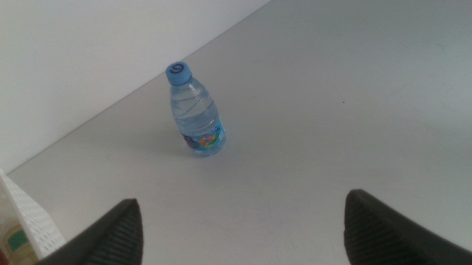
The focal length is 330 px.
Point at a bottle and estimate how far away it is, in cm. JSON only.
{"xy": [196, 110], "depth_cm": 46.6}
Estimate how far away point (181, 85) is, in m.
0.436
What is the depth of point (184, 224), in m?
0.468
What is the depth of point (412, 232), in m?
0.086
